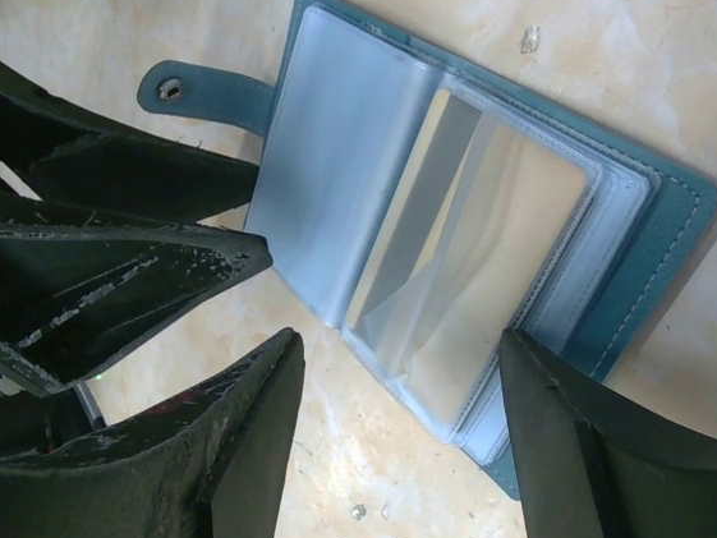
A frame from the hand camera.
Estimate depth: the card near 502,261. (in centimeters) 14.8 cm.
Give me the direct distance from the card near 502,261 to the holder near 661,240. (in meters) 0.041 m.
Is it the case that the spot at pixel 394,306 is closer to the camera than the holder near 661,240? No.
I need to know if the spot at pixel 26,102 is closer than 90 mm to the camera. No.
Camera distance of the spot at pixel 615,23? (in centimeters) 12.8 cm.
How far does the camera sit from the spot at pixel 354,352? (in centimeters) 20.1 cm.
